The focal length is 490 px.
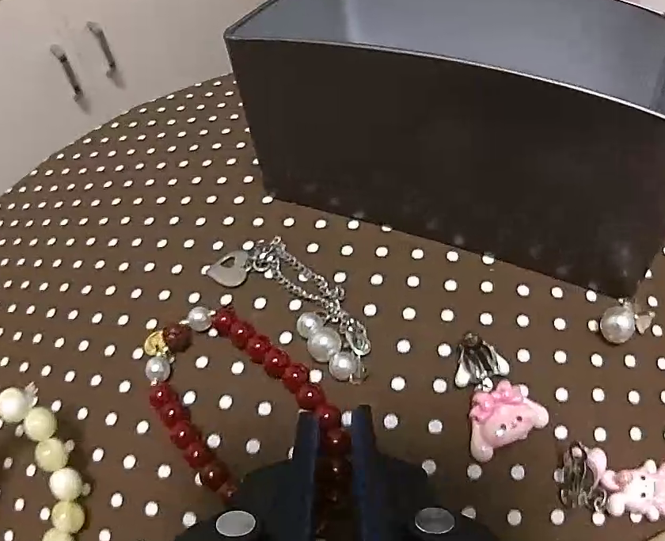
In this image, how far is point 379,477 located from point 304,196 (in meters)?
0.11

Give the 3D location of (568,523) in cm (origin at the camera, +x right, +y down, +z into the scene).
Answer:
(6.0, 6.3, 10.2)

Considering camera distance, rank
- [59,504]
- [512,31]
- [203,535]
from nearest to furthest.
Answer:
[203,535] < [59,504] < [512,31]

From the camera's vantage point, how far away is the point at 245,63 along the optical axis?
14.2cm

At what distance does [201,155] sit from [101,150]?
6.4 centimetres

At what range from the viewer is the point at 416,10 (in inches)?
7.56

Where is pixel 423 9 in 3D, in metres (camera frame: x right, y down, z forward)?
(0.039, -0.115, 0.190)

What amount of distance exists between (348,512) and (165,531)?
0.163 ft

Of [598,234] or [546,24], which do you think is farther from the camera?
[546,24]

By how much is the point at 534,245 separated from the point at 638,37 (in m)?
0.10

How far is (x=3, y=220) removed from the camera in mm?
208

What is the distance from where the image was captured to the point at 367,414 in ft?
0.37

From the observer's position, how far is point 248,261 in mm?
166

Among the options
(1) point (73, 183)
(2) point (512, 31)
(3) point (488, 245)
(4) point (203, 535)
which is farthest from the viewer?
(1) point (73, 183)

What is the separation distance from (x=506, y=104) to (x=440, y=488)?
0.10 meters

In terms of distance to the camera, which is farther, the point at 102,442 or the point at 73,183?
the point at 73,183

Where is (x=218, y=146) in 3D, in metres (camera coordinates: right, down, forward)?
(-0.052, -0.057, 0.216)

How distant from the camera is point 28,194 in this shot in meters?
0.22

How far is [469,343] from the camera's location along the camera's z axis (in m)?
0.13

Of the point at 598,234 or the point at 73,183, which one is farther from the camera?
the point at 73,183

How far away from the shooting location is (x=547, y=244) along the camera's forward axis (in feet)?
0.47

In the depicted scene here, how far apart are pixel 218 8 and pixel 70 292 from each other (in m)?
0.81

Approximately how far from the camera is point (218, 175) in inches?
7.93
